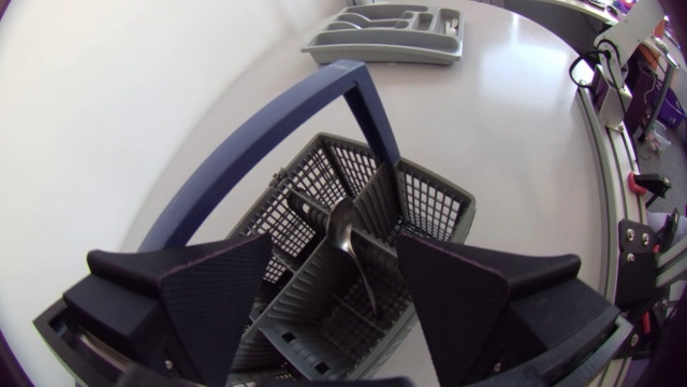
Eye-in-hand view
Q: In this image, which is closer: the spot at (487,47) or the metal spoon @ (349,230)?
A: It's the metal spoon @ (349,230).
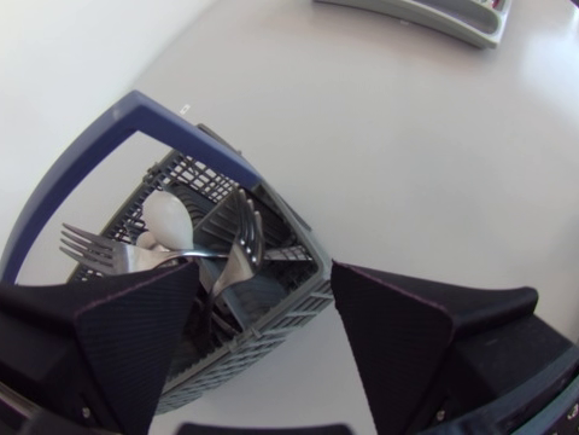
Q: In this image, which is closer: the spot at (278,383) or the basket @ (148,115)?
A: It's the basket @ (148,115).
